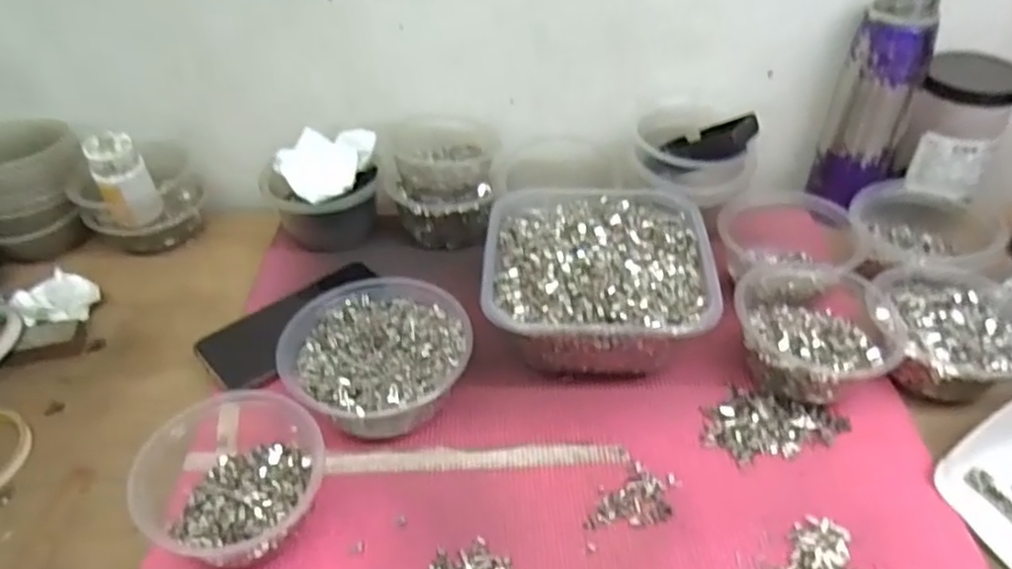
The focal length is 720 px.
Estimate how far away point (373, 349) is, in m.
0.508
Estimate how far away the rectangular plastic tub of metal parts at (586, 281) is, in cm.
57.8
